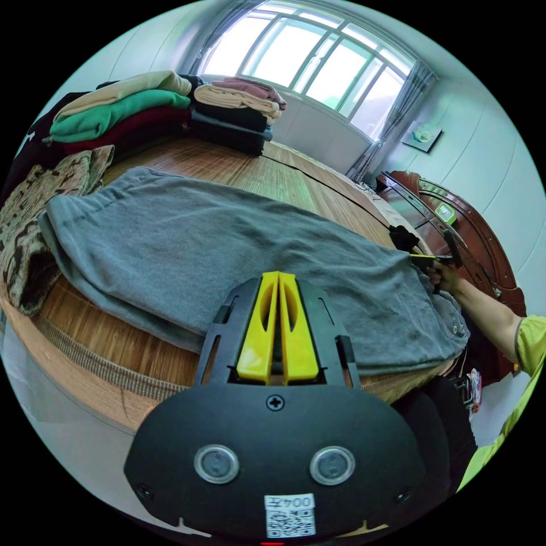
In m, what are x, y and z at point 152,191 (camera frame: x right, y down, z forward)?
(-0.166, -0.119, 0.160)

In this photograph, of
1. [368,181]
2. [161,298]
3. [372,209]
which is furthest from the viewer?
[368,181]

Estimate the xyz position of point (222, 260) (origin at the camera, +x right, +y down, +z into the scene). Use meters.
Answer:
(-0.050, -0.018, 0.148)

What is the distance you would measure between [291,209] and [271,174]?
232 millimetres

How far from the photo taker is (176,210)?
160 millimetres

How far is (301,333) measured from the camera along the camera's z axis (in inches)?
3.09

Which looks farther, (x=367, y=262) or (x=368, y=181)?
(x=368, y=181)

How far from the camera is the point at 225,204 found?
0.204 meters

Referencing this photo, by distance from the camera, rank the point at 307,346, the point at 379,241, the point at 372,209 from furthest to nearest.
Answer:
the point at 372,209
the point at 379,241
the point at 307,346

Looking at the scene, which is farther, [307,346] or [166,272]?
[166,272]

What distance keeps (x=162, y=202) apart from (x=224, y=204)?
0.275 ft

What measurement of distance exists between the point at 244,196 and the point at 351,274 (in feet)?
0.670

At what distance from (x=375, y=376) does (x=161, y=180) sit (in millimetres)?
385

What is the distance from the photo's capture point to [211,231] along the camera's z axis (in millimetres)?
164

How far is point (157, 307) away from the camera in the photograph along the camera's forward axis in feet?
0.311

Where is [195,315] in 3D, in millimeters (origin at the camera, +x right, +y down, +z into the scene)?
(-58, 27, 107)

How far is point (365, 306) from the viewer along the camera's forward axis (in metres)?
0.193

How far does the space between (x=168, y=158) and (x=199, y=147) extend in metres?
0.187

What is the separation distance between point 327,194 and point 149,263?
0.593m

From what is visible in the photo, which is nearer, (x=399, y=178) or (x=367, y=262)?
(x=367, y=262)

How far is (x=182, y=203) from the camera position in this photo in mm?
171

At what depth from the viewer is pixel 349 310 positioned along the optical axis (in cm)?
17.7

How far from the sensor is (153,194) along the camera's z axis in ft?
0.522
